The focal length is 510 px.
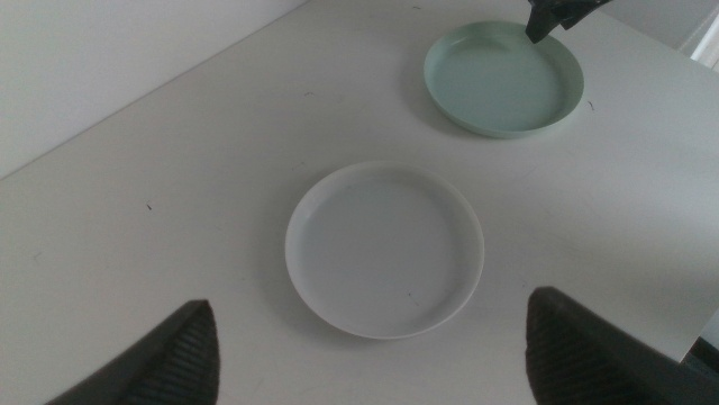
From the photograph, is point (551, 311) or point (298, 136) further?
point (298, 136)

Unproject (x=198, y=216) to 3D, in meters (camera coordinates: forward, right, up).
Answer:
(0.546, -0.172, -0.015)

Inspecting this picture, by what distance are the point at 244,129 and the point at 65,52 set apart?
19.8cm

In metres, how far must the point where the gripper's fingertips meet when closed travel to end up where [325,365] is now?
0.35

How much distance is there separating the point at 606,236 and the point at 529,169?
0.11 metres

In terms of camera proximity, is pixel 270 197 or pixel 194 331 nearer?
pixel 194 331

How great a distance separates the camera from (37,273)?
503 mm

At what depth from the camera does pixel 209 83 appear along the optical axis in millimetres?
657

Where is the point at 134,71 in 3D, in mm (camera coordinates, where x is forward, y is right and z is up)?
(591, -260, 152)

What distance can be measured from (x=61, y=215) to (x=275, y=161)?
233 millimetres

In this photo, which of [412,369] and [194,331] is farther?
[412,369]

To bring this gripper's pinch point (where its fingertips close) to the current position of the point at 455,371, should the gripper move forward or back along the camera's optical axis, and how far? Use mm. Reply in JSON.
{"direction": "forward", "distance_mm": 322}

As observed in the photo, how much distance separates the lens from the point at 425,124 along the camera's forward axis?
62.6 centimetres

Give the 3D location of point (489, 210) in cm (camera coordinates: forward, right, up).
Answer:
(54.0, 13.8, -0.9)

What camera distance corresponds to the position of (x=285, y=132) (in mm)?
622

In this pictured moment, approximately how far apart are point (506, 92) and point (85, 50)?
0.48m

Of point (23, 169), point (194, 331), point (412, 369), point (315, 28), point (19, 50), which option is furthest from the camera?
point (315, 28)

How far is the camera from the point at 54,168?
1.881 ft

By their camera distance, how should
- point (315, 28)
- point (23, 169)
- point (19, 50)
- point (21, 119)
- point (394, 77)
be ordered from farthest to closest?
1. point (315, 28)
2. point (394, 77)
3. point (23, 169)
4. point (21, 119)
5. point (19, 50)

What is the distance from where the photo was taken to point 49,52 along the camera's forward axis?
1.662 feet

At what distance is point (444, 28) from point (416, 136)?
0.722ft

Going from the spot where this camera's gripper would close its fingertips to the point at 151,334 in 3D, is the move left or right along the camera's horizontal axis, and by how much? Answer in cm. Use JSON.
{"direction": "left", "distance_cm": 4.4}

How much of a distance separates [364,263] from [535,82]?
1.119 feet

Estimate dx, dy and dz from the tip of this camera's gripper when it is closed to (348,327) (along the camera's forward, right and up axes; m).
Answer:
(0.331, -0.013, -0.080)

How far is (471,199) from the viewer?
0.55 metres

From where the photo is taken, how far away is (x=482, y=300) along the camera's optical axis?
47.9 cm

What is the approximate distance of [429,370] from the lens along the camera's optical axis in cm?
44.3
